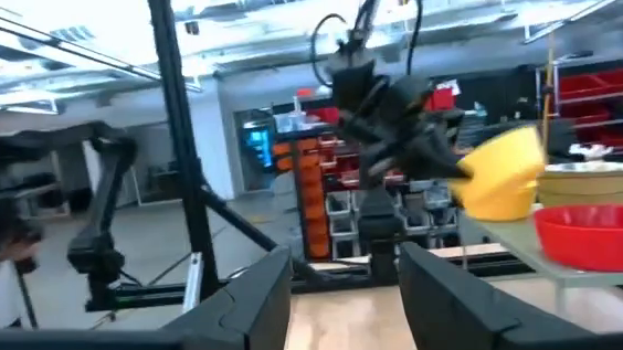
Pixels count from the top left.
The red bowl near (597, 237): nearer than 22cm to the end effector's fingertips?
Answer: No.
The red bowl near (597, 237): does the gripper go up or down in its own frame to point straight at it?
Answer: Down.
